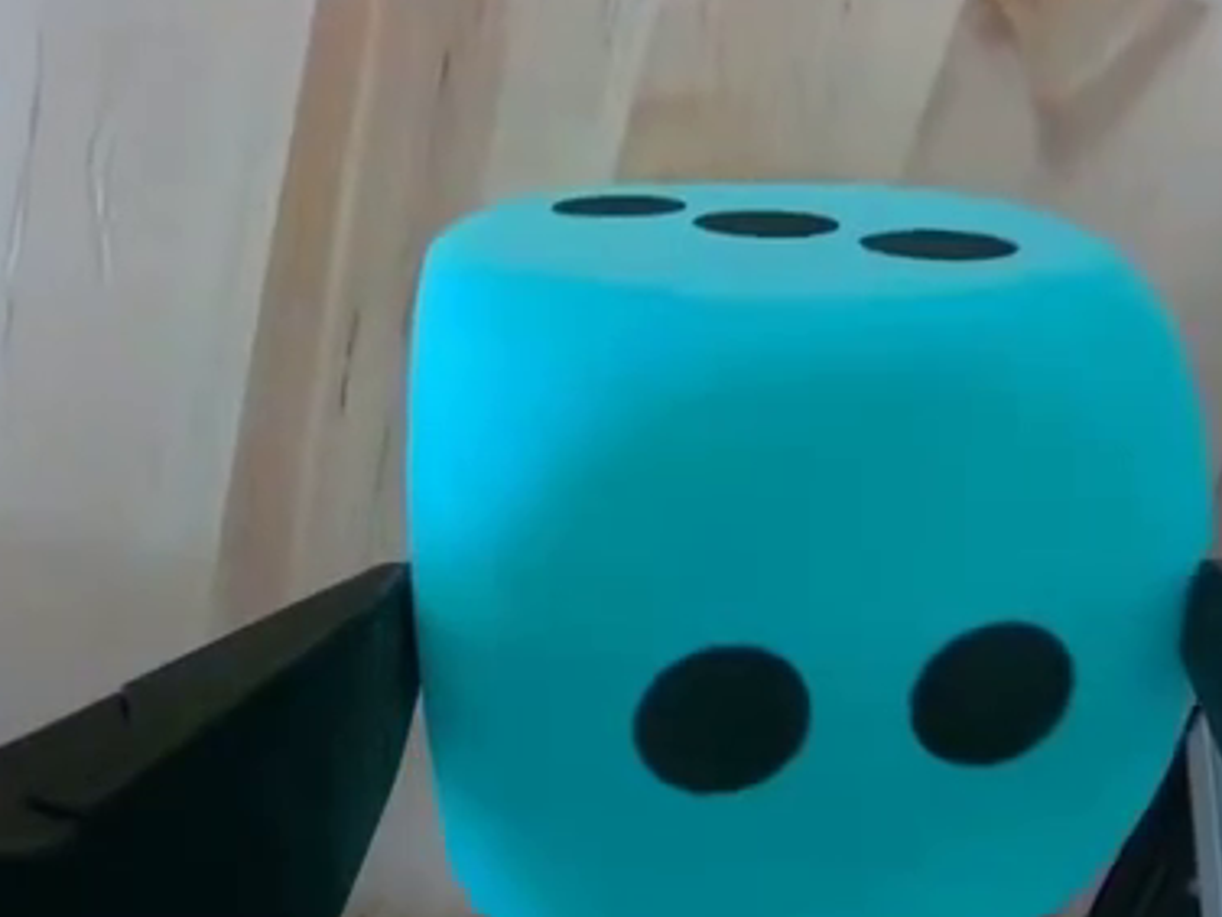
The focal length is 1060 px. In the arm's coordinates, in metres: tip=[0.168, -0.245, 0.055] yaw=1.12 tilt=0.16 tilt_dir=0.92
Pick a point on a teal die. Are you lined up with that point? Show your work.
Teal die: at (801, 554)
Going straight down, the gripper lands at: (812, 598)
Gap right in the image ≈ -0.003 m
Gap up in the image ≈ 0.011 m
Image right, in the arm's axes = (cos(yaw), sin(yaw)) = (cos(1.12), sin(1.12)) = (0.436, 0.900)
Image up, in the arm's axes = (-sin(yaw), cos(yaw)) = (-0.900, 0.436)
Move = gap right × image right + gap up × image up = -0.003 × (0.436, 0.900) + 0.011 × (-0.900, 0.436) = (-0.011, 0.002) m
Target = tip + move = (0.168, -0.245) + (-0.011, 0.002) = (0.157, -0.243) m
Distance to move = √((-0.011)² + 0.002²) = 0.011 m
Lined up (within 0.02 m)? 0.011 < 0.02, so yes
